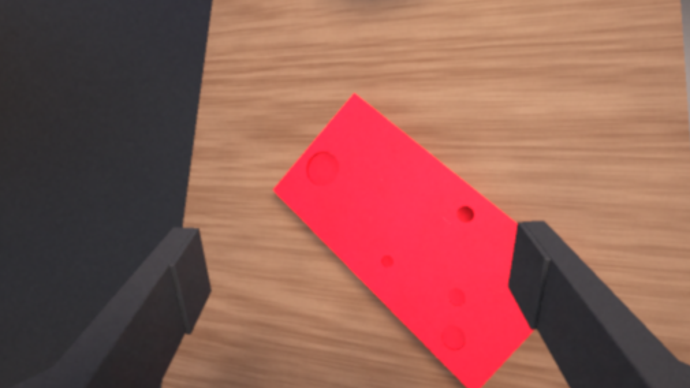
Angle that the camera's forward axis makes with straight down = 18 deg
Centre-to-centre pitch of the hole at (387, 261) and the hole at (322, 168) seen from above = 8.1 cm
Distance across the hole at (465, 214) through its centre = 1.1 cm
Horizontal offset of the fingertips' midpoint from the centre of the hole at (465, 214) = 3.3 cm
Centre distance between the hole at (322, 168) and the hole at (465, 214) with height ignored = 10.5 cm
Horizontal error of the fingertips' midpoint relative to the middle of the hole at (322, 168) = 8.9 cm
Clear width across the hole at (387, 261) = 0.8 cm
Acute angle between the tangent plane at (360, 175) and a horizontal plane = 0 deg
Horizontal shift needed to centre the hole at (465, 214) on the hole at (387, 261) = 6.0 cm
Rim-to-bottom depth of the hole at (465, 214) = 1.0 cm
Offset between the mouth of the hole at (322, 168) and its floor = 0.5 cm
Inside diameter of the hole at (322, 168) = 2.6 cm
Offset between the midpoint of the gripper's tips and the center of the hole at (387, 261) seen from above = 2.7 cm
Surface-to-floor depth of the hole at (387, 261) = 0.4 cm
